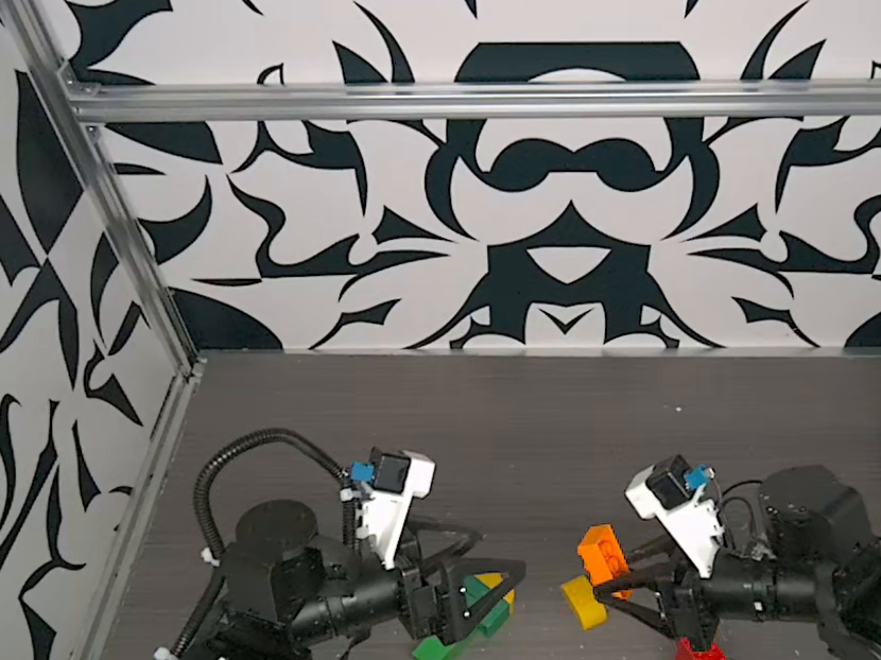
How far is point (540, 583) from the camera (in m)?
0.97
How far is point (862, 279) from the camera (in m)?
1.18
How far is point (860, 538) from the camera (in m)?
0.56
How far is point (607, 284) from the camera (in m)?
1.17
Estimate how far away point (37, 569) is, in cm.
92.0
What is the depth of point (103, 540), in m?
1.07
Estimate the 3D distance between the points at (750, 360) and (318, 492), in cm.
82.5
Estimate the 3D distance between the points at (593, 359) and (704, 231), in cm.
25.2
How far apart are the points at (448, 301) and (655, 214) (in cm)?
32.3
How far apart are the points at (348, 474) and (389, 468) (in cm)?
3.1
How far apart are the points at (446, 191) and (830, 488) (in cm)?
70.2
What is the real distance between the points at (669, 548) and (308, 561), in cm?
29.3
